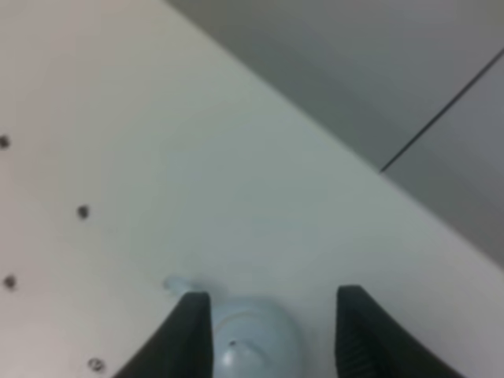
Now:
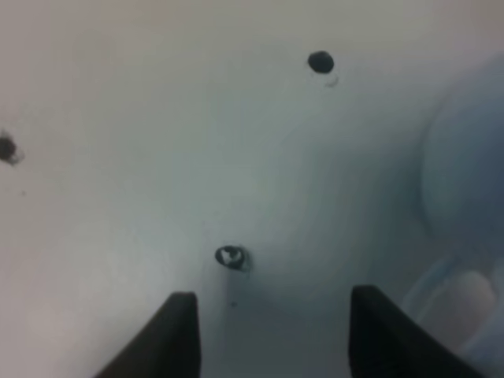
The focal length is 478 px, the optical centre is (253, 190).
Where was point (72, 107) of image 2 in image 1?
[30, 273]
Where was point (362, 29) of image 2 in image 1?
[175, 270]
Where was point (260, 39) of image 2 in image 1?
[127, 263]
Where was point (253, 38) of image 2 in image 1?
[124, 262]
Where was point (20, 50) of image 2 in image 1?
[17, 241]
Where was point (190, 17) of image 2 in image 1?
[99, 246]
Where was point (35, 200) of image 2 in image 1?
out of view
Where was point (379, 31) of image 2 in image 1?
[182, 273]
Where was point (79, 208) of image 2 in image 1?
[15, 320]
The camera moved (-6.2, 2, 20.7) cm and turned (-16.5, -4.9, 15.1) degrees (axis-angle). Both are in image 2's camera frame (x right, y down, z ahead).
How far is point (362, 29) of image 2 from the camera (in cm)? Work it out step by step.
Same point in image 1: (175, 270)
Lens distortion: small
Corrected for the turn = (175, 270) rotated by (16.5, 4.9, -15.1) degrees = (222, 145)
Shift in x = 222 − 362 = -140 px
Pixels from centre = 222 − 253 = -31 px
Depth = (focal length × move right − pixels from centre × move ahead) / shift = (478 × (-6.2) − (-31) × 20.7) / (-140) = (-2963.6 − (-641.7)) / (-140) = -2321.9 / (-140) = 16.6 cm
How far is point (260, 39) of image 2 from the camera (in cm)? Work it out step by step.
Same point in image 1: (127, 263)
Lens distortion: small
Corrected for the turn = (127, 263) rotated by (16.5, 4.9, -15.1) degrees = (175, 150)
Shift in y = 150 − 39 = 111 px
Pixels from centre = 150 − 190 = -40 px
Depth = (focal length × move down − pixels from centre × move ahead) / shift = (478 × 2 − (-40) × 20.7) / 111 = (956 − (-828)) / 111 = 1784 / 111 = 16.1 cm
